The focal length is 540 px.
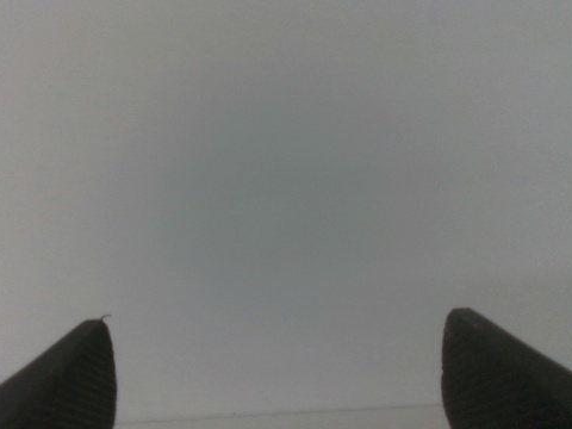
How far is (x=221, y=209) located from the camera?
573 mm

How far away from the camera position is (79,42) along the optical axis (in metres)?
0.502

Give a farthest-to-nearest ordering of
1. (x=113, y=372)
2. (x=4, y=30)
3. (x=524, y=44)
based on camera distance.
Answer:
(x=524, y=44) > (x=4, y=30) > (x=113, y=372)

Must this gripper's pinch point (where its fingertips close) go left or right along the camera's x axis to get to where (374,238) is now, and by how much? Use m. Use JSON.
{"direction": "right", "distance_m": 0.099}

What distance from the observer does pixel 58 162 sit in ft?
1.775

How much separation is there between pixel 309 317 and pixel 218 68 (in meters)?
0.300

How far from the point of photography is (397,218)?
1.949ft

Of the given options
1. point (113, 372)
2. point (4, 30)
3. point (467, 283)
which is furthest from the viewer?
point (467, 283)

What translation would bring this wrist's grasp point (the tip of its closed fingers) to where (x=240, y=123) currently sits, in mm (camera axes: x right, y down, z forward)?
(-45, -123, 422)

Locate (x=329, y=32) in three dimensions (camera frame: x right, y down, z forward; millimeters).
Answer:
(41, -173, 518)

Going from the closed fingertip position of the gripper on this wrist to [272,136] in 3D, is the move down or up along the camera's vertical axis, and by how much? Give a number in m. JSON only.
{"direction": "up", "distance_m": 0.111}

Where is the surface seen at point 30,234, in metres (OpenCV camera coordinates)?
(-0.273, 0.021, 0.567)

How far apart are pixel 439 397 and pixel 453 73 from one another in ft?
1.312

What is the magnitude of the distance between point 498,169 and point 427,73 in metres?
0.132

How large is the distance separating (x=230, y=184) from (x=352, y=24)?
0.197m

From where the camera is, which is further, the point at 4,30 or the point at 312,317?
the point at 312,317

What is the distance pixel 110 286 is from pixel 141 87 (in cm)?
22.6

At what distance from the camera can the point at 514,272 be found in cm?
63.1

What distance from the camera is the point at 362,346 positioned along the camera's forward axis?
654 millimetres

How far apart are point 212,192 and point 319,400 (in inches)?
12.02

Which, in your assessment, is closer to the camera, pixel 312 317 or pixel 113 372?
pixel 113 372

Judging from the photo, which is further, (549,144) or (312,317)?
(312,317)

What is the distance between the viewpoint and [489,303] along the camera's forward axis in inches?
25.39

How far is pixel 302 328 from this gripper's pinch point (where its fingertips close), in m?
0.530

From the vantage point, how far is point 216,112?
21.09 inches

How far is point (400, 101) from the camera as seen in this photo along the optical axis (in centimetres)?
54.7

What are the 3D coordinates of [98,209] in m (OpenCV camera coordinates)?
(-0.198, -0.006, 0.562)
